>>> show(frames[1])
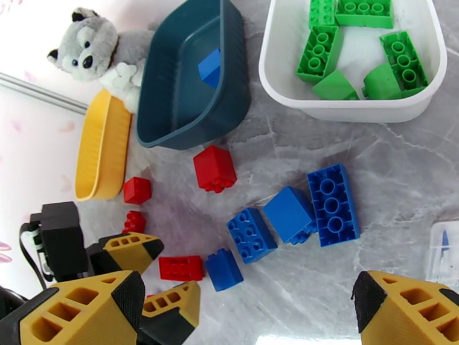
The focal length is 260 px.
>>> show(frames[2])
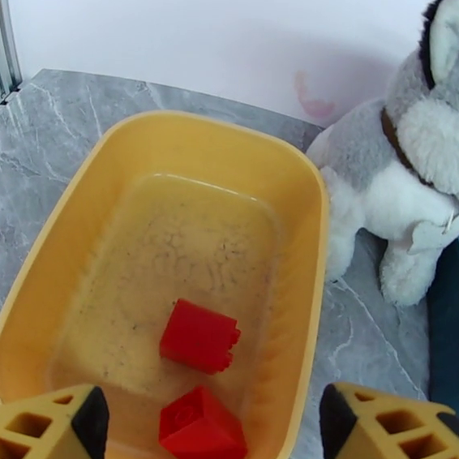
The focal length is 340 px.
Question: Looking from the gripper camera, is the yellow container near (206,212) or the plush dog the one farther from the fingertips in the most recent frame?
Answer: The yellow container.

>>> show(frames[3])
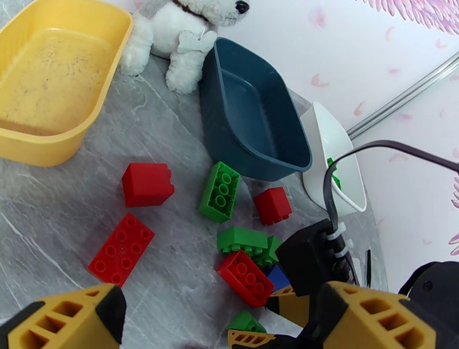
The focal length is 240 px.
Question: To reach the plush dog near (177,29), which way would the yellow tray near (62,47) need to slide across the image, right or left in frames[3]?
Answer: Right.

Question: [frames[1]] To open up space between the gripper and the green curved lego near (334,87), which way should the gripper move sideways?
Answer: Left.

